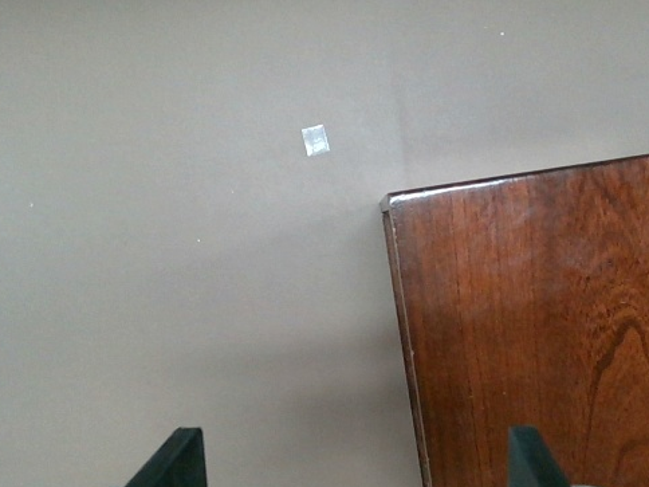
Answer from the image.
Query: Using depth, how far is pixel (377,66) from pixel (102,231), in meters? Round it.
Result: 0.35 meters
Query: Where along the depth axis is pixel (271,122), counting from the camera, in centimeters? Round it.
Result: 57 centimeters
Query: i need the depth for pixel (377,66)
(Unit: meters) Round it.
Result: 0.56 meters
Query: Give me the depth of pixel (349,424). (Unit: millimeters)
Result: 579 millimeters
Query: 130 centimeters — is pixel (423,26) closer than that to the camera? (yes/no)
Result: yes
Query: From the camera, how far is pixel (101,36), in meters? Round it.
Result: 0.58 meters
